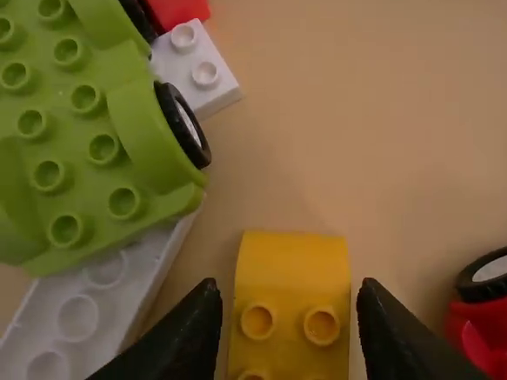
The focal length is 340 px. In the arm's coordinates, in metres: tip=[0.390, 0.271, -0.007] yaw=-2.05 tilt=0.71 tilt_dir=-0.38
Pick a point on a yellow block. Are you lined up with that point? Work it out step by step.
Yellow block: at (293, 263)
Where the gripper would land if it went straight down: (287, 297)
Offset right in the picture ≈ 0.002 m
Offset up in the picture ≈ 0.010 m
Picture right, in the arm's axes = (cos(yaw), sin(yaw)) = (cos(-2.05), sin(-2.05)) = (-0.461, -0.887)
Picture up, in the arm's axes = (-sin(yaw), cos(yaw)) = (0.887, -0.461)
Move = offset right × picture right + offset up × picture up = 0.002 × (-0.461, -0.887) + 0.010 × (0.887, -0.461) = (0.008, -0.006) m
Target = tip + move = (0.390, 0.271) + (0.008, -0.006) = (0.398, 0.265) m
Length of the move = √(0.008² + (-0.006)²) = 0.010 m
Lined up (within 0.02 m)? 0.010 < 0.02, so yes
